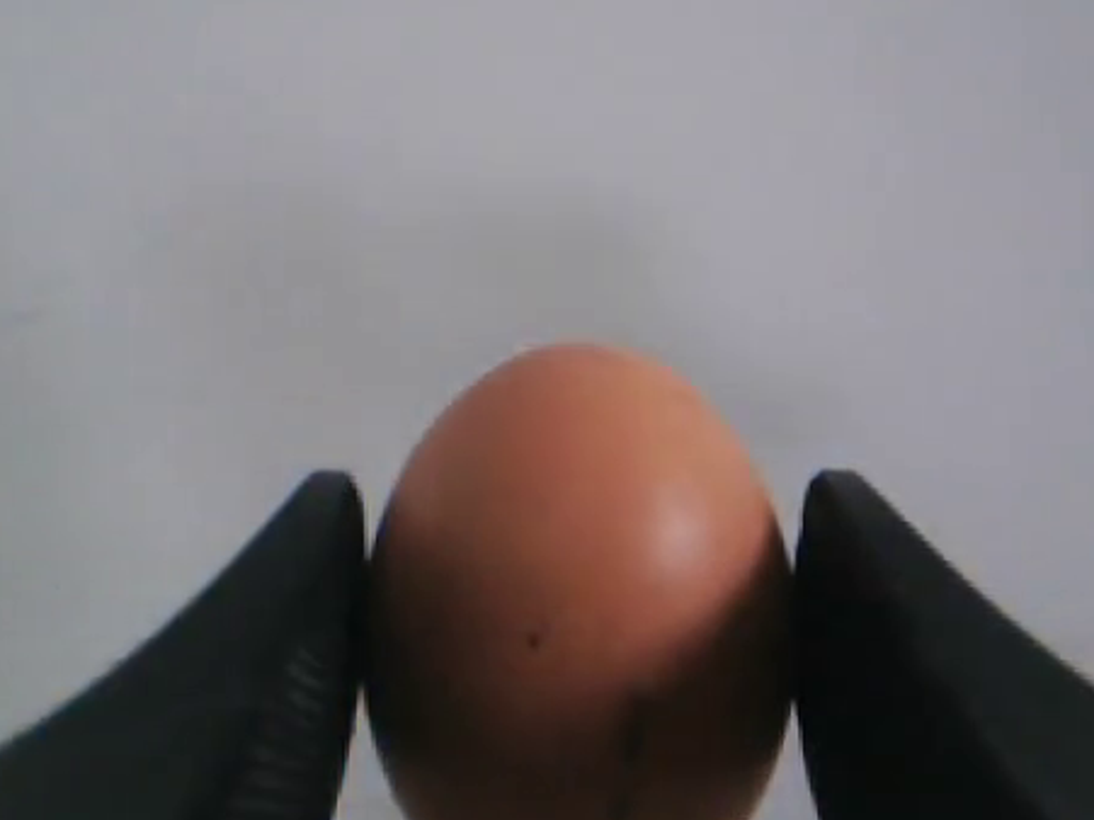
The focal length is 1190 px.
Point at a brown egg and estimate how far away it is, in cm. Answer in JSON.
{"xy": [580, 585], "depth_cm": 9.7}
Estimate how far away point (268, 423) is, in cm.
50.6
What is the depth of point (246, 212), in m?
0.477
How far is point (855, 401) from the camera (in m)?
0.404
